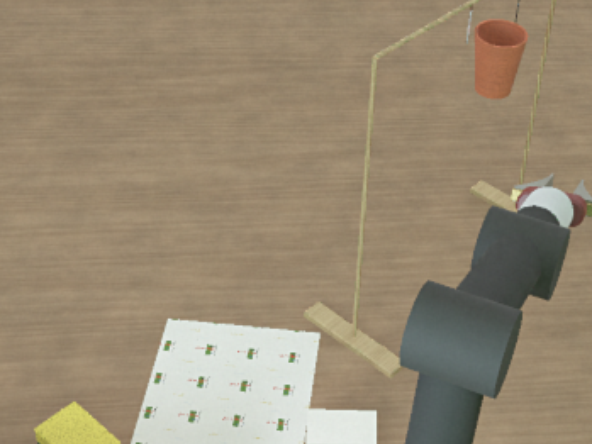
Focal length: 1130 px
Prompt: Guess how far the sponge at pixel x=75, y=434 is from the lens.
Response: 1.41 meters.

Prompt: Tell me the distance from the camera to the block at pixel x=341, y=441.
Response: 1.37 meters.

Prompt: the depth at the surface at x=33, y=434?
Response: 1.44 meters.

